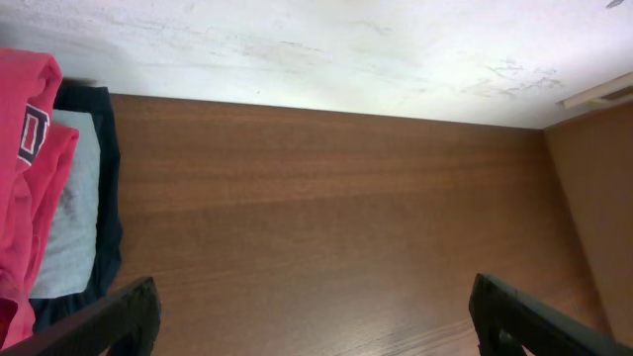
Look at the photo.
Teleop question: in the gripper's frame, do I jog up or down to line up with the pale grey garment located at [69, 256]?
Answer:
In the gripper's own frame, the vertical direction toward the pale grey garment located at [69, 256] is down.
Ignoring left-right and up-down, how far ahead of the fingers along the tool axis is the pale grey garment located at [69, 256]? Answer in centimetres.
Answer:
It's 14.7 centimetres.
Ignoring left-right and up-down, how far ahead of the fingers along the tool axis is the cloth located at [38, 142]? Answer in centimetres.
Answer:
It's 14.4 centimetres.
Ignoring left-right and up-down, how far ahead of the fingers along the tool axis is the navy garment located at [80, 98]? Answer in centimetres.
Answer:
It's 26.9 centimetres.
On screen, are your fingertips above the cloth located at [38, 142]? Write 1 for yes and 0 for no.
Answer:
0.
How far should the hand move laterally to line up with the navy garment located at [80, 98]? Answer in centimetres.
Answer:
25.0 centimetres to the left to line up with the navy garment located at [80, 98].
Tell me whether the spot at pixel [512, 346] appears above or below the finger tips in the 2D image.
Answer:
In the 2D image, the spot at pixel [512, 346] is below the finger tips.
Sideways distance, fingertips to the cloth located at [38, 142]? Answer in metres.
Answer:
0.199 metres to the left, more or less.
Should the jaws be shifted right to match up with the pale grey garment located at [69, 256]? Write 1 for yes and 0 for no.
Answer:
0
